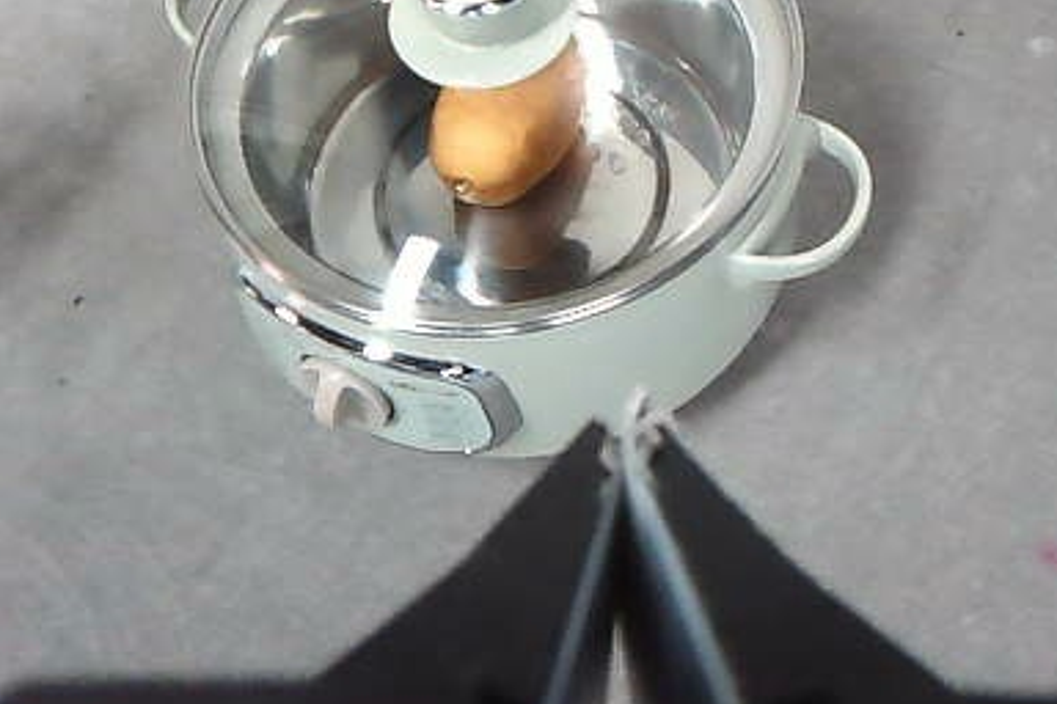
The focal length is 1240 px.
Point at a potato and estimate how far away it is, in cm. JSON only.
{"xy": [499, 141], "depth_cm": 50.8}
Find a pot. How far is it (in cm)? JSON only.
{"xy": [439, 323], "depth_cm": 42.5}
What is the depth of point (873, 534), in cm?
51.9
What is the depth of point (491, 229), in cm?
55.7
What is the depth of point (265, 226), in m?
0.459
